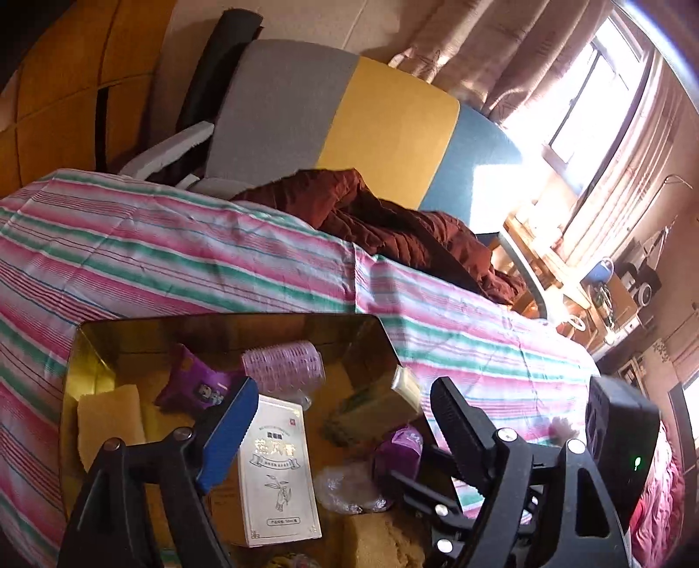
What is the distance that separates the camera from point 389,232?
1.635 feet

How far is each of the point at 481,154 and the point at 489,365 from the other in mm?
811

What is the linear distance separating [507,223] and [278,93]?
1.173 meters

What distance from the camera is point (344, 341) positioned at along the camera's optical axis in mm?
269

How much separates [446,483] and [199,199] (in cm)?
47.8

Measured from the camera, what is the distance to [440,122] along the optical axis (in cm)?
70.5

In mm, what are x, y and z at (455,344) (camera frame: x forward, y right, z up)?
(357, 160, -56)

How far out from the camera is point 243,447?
0.128 meters

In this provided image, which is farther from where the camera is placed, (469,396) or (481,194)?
(481,194)

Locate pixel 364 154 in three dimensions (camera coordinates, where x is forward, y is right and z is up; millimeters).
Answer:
(765, 66, 487)

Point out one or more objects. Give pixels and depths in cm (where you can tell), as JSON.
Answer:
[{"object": "gold tin tray", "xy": [219, 321], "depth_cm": 20.0}, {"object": "white box", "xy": [279, 471], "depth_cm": 13.4}, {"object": "cream box", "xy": [389, 398], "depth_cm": 16.4}, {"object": "pink hair roller", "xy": [284, 362], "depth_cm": 20.9}, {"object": "cluttered desk", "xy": [612, 296]}, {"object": "maroon quilted jacket", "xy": [394, 227], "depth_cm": 52.5}]

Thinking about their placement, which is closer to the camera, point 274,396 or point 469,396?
point 274,396

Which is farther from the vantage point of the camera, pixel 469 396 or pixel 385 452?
pixel 469 396

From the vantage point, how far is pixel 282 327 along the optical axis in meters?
0.229

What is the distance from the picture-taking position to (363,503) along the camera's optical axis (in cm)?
15.1

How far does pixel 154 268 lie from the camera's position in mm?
255

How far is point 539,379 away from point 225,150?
3.489 feet

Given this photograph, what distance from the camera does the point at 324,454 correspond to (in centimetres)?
20.4
